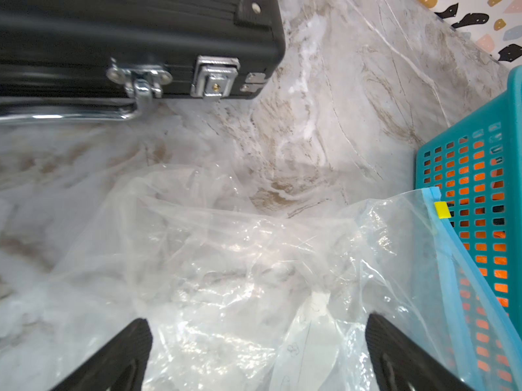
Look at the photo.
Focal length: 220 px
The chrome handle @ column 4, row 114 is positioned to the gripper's left.
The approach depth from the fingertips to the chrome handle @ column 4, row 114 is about 7 cm.
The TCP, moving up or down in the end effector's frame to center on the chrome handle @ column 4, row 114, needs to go 7 cm up.
